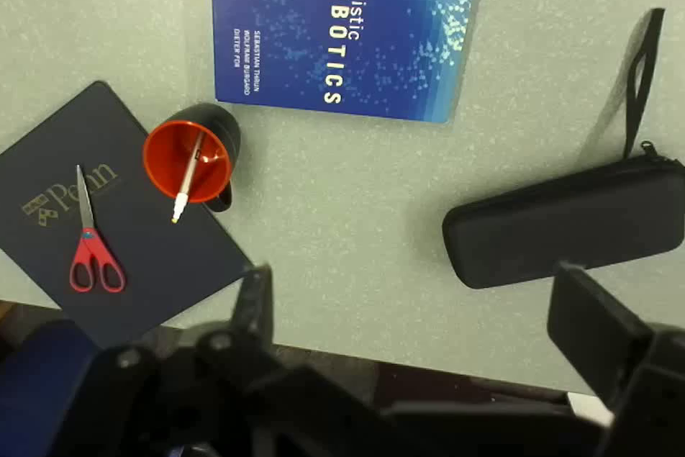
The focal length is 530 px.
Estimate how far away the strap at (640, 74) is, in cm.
49.5
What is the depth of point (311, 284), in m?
0.686
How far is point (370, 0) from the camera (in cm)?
47.7
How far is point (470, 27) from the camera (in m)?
0.509
